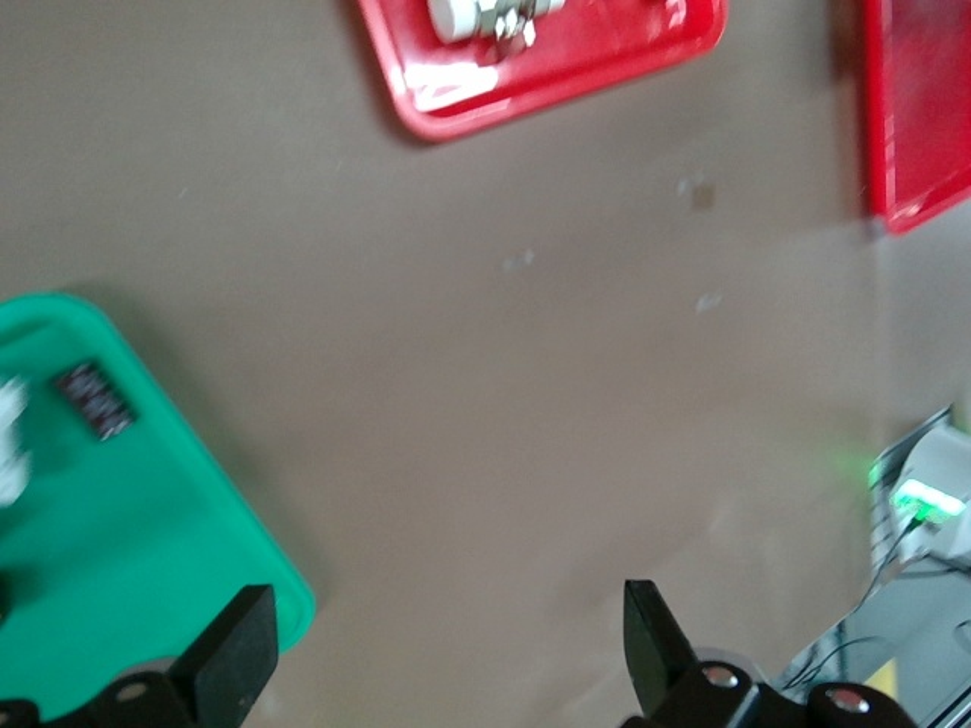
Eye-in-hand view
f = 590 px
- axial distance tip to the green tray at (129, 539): 267 mm
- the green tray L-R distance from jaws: Left by 261 mm
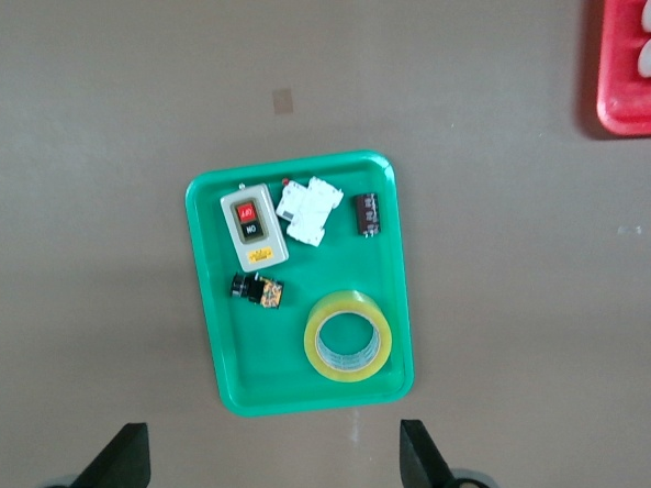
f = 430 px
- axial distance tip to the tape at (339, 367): 377 mm
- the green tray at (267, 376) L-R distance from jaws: Left by 41 mm
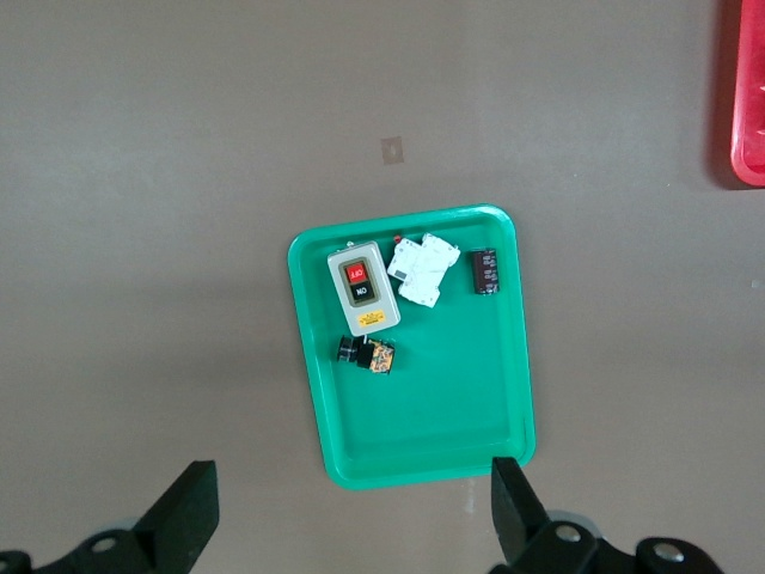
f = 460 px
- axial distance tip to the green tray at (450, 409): 416 mm
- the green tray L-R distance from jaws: Right by 91 mm
